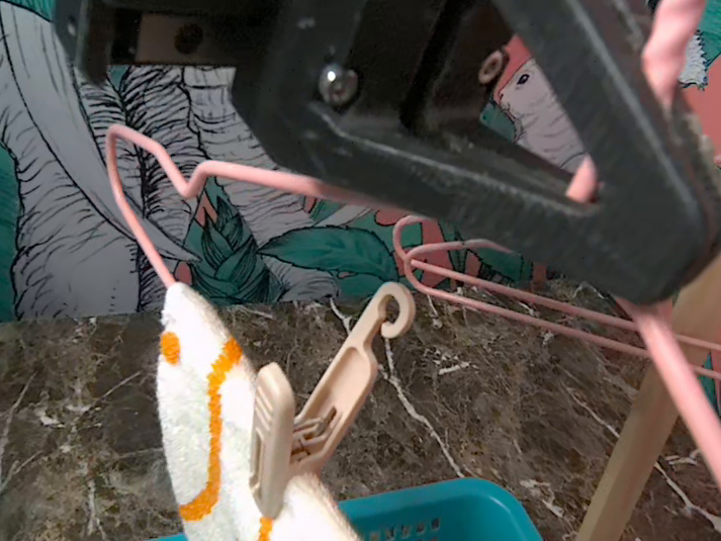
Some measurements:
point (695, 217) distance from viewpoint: 88 mm
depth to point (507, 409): 663 mm
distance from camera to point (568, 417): 666 mm
